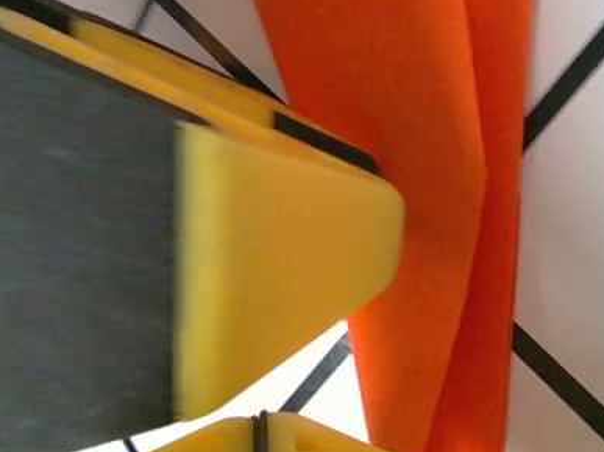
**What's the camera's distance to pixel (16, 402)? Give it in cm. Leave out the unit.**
7.1

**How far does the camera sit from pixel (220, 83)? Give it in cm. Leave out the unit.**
11.7

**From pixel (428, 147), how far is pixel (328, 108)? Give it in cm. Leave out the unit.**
2.5

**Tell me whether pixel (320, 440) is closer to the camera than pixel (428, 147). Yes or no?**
Yes

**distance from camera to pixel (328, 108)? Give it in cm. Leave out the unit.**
12.5

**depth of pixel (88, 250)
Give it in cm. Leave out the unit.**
6.6

